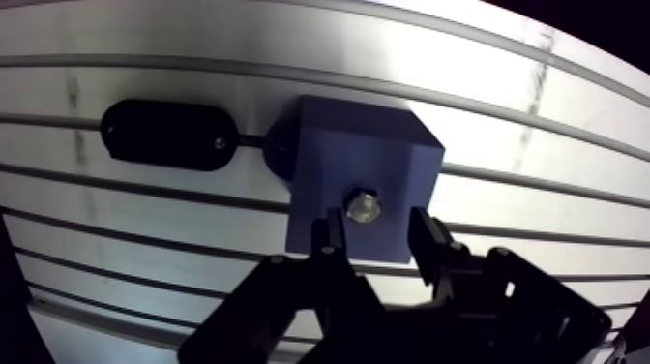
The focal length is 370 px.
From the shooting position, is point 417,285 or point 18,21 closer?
point 18,21

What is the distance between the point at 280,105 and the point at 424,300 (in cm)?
21.8

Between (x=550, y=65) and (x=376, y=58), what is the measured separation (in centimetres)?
13.9

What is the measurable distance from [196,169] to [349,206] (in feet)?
0.386

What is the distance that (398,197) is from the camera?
19.0 cm

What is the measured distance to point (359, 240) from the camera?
0.200 meters

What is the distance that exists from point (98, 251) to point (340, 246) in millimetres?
266

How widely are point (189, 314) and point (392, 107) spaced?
0.866ft

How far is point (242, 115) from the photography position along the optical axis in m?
0.245

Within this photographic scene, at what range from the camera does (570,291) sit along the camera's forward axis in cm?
10.2

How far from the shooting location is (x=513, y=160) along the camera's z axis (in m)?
0.256

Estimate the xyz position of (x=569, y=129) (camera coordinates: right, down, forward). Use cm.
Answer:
(21.2, -4.6, 24.9)

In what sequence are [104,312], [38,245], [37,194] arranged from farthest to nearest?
[104,312] → [38,245] → [37,194]

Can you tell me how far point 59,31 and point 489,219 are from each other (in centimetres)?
37.0

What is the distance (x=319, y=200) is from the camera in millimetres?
190

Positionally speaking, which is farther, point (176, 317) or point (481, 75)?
point (176, 317)

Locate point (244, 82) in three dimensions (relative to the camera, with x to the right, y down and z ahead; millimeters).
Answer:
(-44, -67, 235)

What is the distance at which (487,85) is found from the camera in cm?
23.2

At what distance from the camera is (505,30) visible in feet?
0.699

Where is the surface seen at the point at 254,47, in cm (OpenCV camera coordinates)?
(-3.6, -8.8, 22.3)

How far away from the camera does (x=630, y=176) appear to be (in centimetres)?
26.2

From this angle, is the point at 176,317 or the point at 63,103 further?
the point at 176,317

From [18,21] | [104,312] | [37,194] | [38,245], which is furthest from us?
[104,312]
